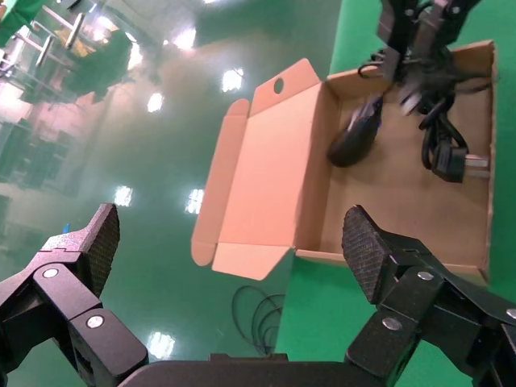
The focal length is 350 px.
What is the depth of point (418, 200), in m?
0.386
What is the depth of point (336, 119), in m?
0.487
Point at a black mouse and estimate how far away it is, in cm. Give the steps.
Pixel: (351, 143)
Edges: (337, 166), (383, 101)
Span in the image = sqrt((383 - 337)^2 + (166 - 101)^2) = 80 px
Actual span ≈ 9.4 cm
Distance = focal length * actual span / span in the image = 350 * 9.4 / 80 = 41.1 cm
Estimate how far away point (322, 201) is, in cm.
45.7
